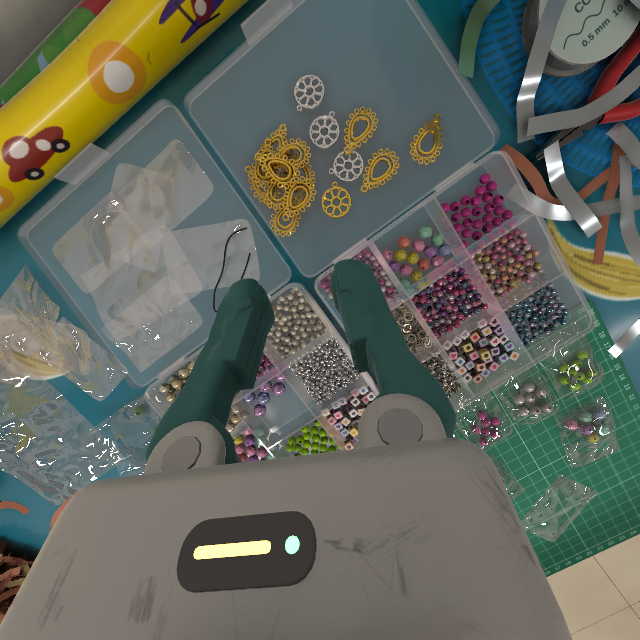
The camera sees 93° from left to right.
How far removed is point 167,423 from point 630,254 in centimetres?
29.0

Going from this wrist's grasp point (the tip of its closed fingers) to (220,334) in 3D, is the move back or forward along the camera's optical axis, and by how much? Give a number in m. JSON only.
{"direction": "back", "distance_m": 0.020}

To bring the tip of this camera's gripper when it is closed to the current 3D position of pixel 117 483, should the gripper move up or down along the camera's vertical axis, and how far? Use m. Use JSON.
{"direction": "down", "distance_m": 0.039}

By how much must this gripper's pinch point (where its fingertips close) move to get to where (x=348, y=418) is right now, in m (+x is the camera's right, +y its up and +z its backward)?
(0.029, -0.083, -0.096)

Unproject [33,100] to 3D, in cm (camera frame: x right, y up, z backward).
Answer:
(-14.7, 11.2, -15.3)

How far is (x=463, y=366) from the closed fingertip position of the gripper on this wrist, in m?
0.145

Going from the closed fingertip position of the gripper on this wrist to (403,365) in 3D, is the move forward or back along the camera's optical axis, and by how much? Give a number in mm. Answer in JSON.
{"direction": "back", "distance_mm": 45}

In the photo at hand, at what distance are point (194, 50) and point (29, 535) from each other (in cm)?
40.6

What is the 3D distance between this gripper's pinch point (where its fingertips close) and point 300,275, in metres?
0.089

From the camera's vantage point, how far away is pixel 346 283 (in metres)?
0.104

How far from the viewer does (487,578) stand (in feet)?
0.110

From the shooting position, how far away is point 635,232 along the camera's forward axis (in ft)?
0.655

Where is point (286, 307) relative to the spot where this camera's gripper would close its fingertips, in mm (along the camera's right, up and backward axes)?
(-15, -2, -83)

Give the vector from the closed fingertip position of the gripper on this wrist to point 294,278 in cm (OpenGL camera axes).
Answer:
(-1.0, 1.8, -8.7)

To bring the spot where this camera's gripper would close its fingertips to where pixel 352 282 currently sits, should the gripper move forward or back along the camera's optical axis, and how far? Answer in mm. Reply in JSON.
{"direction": "back", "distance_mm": 18}

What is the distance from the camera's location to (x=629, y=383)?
0.225 meters

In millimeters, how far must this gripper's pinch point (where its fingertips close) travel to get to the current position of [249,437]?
154

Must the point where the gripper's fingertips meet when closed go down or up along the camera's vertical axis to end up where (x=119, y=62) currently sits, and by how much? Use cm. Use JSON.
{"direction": "up", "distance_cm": 12.1}

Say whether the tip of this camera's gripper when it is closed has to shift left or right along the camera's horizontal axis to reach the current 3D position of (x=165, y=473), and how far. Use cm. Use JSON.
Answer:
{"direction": "left", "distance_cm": 2.0}

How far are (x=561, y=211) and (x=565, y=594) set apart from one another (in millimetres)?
1877
